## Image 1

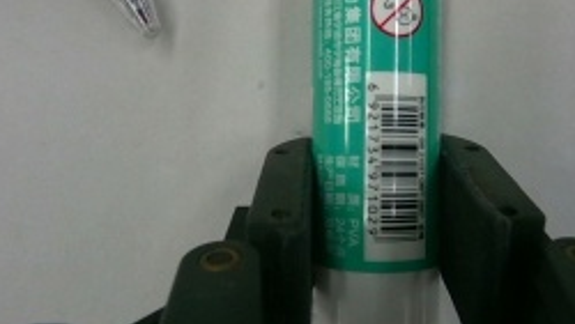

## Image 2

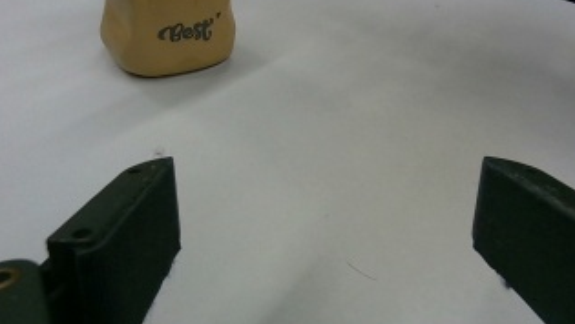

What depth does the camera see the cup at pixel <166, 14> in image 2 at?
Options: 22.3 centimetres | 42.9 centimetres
22.3 centimetres

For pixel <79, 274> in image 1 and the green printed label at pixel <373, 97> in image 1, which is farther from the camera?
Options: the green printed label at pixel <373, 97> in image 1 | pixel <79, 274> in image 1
pixel <79, 274> in image 1

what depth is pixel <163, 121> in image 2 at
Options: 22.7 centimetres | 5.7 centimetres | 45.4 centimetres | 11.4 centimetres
22.7 centimetres

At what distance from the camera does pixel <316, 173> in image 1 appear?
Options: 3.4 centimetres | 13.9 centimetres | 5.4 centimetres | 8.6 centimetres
8.6 centimetres

